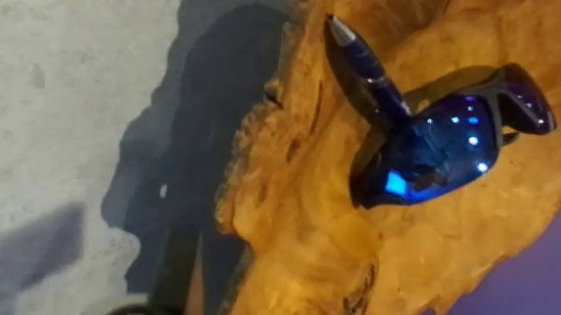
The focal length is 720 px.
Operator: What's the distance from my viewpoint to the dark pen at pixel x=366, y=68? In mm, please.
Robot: 285
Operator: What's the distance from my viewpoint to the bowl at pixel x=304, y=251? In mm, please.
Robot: 314
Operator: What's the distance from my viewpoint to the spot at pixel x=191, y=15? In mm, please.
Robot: 261
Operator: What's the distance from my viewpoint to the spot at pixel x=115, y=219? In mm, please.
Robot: 273
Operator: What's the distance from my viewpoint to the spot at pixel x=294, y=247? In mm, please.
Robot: 311
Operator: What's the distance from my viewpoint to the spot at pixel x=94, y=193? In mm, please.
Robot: 262
